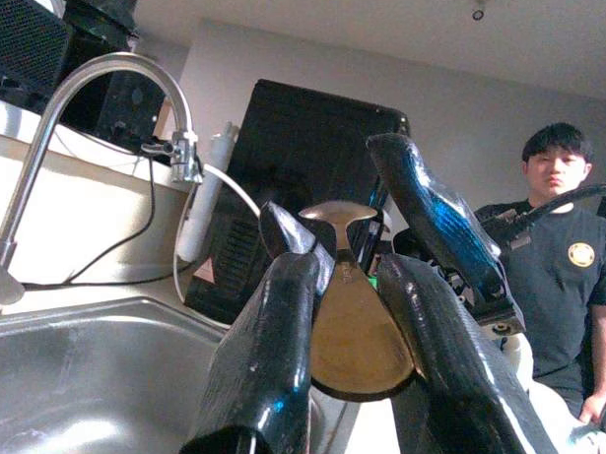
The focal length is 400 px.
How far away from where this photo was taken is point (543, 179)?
1131 mm

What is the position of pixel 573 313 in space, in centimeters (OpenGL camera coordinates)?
(73.7, -23.6, -106.0)

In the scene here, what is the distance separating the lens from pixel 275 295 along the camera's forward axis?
7.6 cm

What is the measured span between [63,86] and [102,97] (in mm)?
205

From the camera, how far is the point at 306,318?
0.073 meters

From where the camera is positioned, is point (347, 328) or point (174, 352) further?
point (174, 352)

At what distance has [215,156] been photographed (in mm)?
729

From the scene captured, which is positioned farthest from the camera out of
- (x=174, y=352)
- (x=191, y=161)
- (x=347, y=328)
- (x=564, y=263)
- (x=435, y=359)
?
(x=564, y=263)

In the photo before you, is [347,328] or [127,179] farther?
[127,179]

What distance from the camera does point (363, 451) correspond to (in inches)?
18.64

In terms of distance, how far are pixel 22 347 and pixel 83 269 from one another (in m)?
0.197

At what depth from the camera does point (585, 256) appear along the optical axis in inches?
41.37

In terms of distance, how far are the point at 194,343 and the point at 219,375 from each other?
598 millimetres

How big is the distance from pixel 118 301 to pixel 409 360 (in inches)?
25.24

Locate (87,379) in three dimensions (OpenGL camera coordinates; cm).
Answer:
(-29.0, -20.6, -53.3)

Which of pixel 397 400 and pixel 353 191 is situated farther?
pixel 353 191

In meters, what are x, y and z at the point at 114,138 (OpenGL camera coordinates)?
(-0.309, 0.145, -0.655)

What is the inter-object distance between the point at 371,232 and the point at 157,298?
15.48 inches

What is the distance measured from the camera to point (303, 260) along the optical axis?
9.3 centimetres

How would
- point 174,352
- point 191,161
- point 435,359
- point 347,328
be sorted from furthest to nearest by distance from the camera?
point 174,352 → point 191,161 → point 347,328 → point 435,359

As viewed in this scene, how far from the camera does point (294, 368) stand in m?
0.061

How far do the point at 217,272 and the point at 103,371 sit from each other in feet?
0.737

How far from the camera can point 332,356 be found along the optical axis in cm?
8.0
